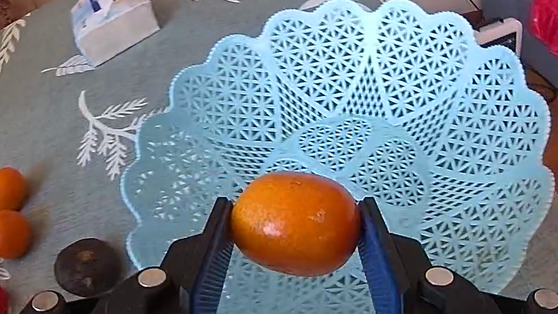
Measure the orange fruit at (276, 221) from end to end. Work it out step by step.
Actual size: about 3.9 cm
Edges: (230, 216), (359, 231)
Size in pixels = sqrt((359 - 230)^2 + (231 - 216)^2) = 130 px
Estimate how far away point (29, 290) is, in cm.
18.9
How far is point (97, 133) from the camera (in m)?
0.291
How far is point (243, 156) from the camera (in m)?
0.236
